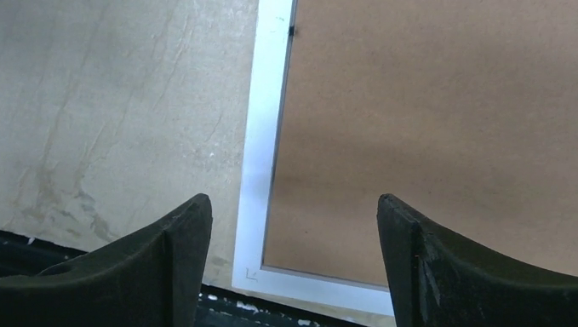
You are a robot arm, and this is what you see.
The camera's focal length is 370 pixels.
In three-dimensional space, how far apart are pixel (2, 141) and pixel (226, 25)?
About 14.9cm
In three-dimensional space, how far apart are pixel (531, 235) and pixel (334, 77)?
About 12.9cm
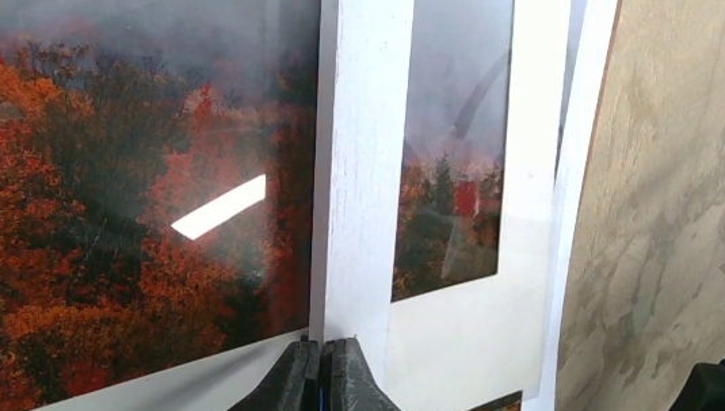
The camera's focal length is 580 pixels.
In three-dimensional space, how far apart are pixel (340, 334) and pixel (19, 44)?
About 10.1cm
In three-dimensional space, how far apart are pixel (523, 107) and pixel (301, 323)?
About 10.0cm
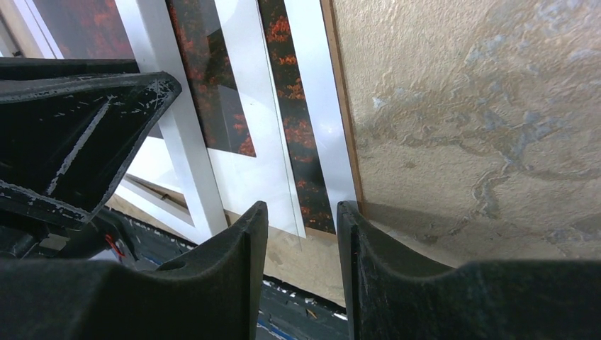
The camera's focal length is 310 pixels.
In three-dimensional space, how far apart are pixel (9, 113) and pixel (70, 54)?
About 18.6cm
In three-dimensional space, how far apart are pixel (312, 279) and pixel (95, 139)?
About 14.9cm
